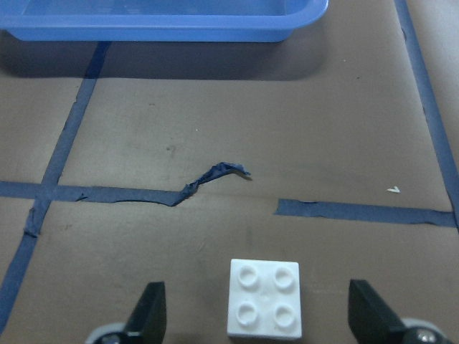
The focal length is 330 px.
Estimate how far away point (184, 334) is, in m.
0.159
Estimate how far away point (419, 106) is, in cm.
22.8
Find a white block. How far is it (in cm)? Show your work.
Pixel: (263, 304)
Endpoints: (228, 297), (299, 301)
Apparent size = √((299 - 228)² + (301 - 297)²) = 71 px
Actual size ≈ 3.2 cm
Distance from the camera = focal length × actual size / apparent size = 330 × 3.2 / 71 = 14.9 cm
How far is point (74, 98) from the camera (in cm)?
23.3
